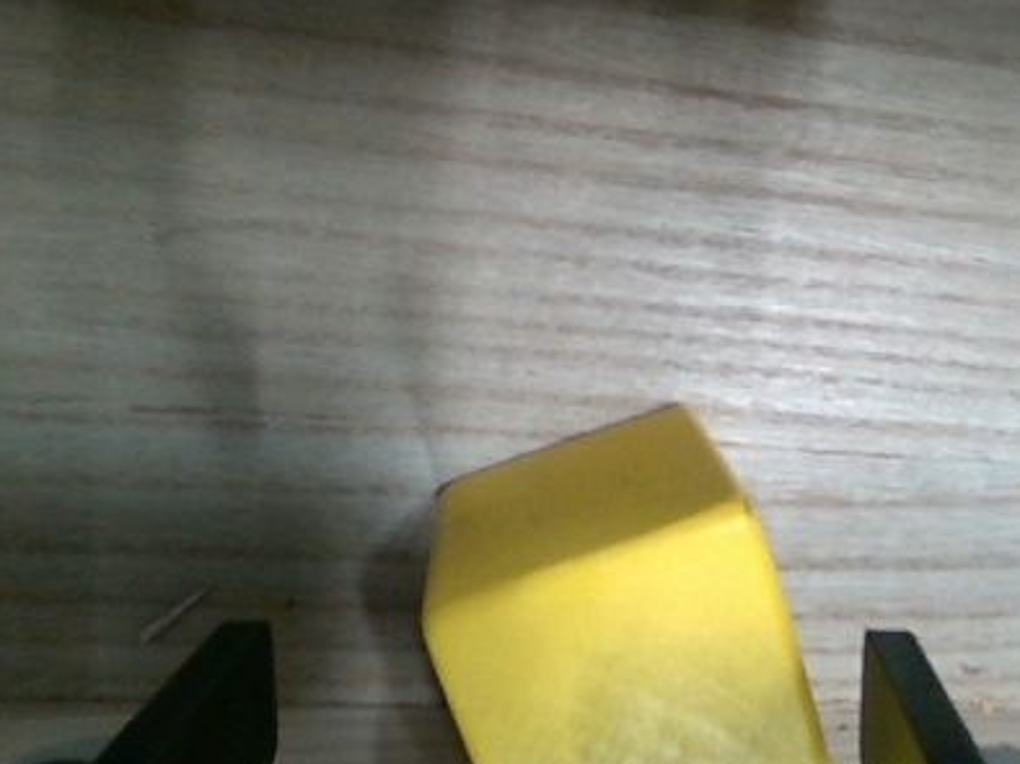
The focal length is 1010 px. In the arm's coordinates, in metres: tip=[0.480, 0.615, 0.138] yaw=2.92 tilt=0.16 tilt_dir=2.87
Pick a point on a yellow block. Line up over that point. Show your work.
Yellow block: at (612, 635)
Spot straight below the gripper: (577, 653)
Gap right in the image ≈ 0.003 m
Gap up in the image ≈ 0.014 m
Image right, in the arm's axes = (cos(yaw), sin(yaw)) = (cos(2.92), sin(2.92)) = (-0.976, 0.220)
Image up, in the arm's axes = (-sin(yaw), cos(yaw)) = (-0.220, -0.976)
Move = gap right · image right + gap up · image up = 0.003 · (-0.976, 0.220) + 0.014 · (-0.220, -0.976) = (-0.006, -0.013) m
Goal = tip + move = (0.480, 0.615) + (-0.006, -0.013) = (0.474, 0.602) m
Length of the move = √((-0.006)² + (-0.013)²) = 0.014 m
Lined up before the move (within 0.02 m)? 0.014 < 0.02, so yes
